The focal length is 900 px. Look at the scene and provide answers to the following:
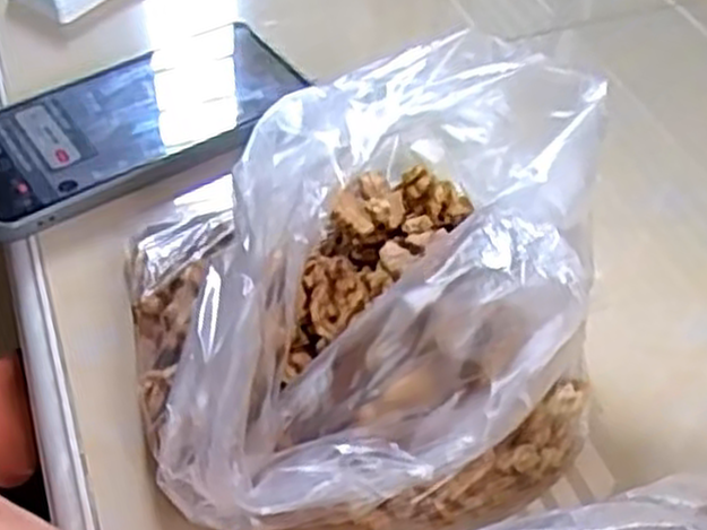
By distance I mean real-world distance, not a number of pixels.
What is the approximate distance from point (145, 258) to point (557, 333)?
15.1 cm

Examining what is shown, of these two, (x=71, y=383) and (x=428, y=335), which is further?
(x=71, y=383)

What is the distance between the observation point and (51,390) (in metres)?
0.330

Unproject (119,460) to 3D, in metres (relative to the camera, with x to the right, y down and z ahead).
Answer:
(-0.080, 0.067, 0.303)

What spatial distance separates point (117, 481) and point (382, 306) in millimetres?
110

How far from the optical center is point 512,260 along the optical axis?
11.11 inches

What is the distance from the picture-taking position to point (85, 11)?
1.553ft

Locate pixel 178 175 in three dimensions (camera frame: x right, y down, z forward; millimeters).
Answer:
(-78, -40, 399)

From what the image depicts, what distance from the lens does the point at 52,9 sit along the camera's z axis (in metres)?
0.461

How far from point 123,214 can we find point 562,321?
194 millimetres

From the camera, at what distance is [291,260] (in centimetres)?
28.8

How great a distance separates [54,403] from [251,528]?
0.102 m

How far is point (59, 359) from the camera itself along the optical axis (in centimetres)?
33.5

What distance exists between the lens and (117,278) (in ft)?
1.159

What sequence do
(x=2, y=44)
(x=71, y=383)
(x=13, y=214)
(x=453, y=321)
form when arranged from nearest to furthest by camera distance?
(x=453, y=321)
(x=71, y=383)
(x=13, y=214)
(x=2, y=44)

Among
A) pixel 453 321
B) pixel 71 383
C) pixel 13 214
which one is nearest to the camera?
pixel 453 321

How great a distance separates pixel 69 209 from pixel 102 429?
0.359 ft

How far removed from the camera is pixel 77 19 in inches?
18.61

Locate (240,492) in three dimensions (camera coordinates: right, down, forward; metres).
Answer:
(-0.030, 0.061, 0.239)

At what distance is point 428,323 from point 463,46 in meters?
0.102

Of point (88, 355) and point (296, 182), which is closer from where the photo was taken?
point (296, 182)

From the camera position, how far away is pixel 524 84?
1.077 ft

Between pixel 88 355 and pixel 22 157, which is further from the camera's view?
pixel 22 157
